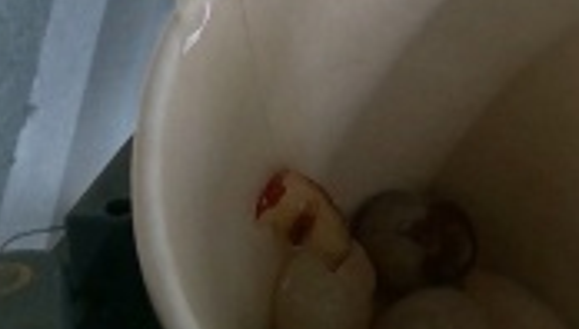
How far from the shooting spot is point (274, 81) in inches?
3.89

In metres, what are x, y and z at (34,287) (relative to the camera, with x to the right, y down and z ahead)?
(-0.022, 0.011, 0.070)

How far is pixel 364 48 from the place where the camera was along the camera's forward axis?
0.108 meters

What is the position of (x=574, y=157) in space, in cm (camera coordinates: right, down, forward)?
(4.6, -0.1, 11.2)

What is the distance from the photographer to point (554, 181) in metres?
0.119

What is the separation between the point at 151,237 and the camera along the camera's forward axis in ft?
0.229

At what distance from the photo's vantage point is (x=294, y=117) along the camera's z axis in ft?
0.358

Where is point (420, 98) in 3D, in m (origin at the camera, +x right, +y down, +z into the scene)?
(0.023, -0.011, 0.122)

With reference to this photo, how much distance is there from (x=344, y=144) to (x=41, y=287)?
0.063 meters

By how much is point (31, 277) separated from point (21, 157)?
5.271 feet

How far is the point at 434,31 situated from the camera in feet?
0.359

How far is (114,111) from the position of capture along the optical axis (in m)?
1.856

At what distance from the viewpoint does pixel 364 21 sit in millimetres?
103

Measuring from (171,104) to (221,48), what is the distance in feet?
0.042

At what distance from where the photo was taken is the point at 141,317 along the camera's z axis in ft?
0.267

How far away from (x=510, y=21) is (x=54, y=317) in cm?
7.4
